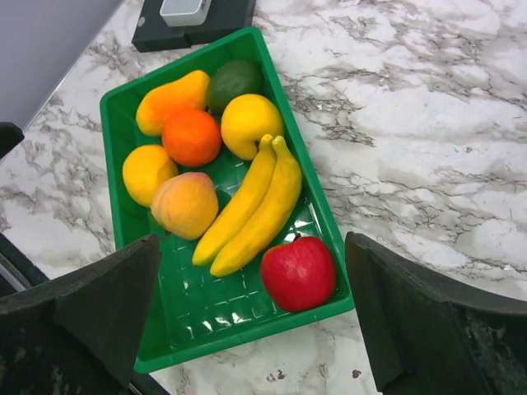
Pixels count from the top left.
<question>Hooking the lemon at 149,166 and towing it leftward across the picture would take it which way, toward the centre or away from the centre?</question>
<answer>Away from the centre</answer>
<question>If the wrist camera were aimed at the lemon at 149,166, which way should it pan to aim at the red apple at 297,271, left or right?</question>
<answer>Right</answer>
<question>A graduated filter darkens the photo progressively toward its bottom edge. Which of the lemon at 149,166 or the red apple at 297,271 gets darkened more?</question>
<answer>The red apple</answer>
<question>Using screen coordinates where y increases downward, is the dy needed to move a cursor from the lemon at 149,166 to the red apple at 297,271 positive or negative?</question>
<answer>Positive</answer>
